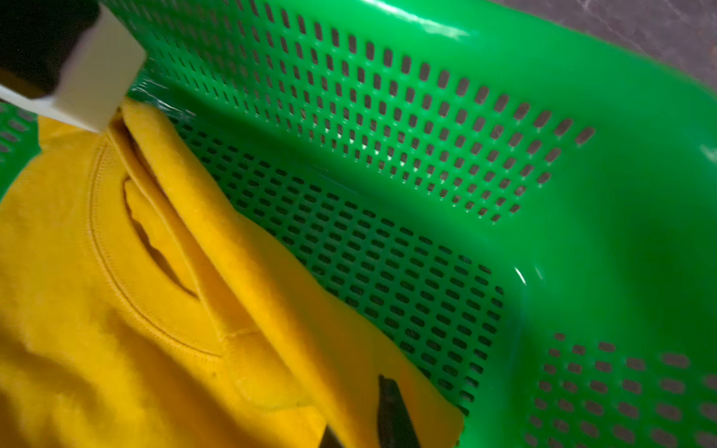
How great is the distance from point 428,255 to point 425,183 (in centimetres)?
4.0

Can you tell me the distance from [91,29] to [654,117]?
0.176 metres

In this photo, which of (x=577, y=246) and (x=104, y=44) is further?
(x=577, y=246)

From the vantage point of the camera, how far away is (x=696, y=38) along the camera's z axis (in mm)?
207

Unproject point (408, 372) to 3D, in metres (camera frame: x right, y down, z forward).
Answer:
(0.023, 0.062, 0.139)

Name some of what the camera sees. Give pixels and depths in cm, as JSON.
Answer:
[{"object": "yellow shirt", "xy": [72, 335], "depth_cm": 15.8}]

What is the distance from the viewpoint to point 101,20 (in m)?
0.104

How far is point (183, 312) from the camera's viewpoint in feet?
0.499

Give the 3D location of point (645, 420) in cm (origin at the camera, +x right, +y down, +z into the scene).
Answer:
(9.6, 6.1, 10.0)

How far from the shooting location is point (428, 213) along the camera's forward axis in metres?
0.175

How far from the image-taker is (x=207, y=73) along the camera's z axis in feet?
0.568

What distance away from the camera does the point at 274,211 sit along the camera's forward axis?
0.614 ft

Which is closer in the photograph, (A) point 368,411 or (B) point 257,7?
(A) point 368,411

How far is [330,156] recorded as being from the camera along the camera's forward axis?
0.179 m

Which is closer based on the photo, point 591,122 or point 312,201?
point 591,122

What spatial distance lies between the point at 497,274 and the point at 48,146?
0.877 feet

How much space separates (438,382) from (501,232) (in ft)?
0.265

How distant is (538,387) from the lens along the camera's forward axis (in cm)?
14.3
